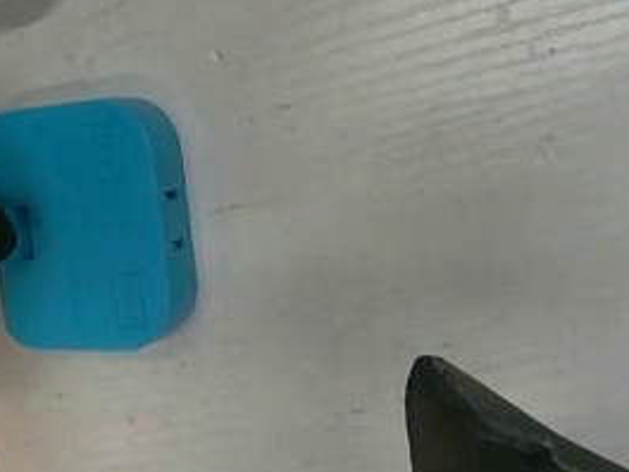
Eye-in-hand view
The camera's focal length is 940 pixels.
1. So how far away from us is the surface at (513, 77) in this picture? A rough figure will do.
21 cm
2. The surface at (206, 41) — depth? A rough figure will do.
23 cm
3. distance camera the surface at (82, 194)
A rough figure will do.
23 cm
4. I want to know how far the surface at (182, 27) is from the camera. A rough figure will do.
23 cm
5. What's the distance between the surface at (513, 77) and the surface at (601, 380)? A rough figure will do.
7 cm
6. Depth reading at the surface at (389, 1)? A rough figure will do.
22 cm
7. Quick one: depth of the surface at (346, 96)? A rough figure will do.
22 cm
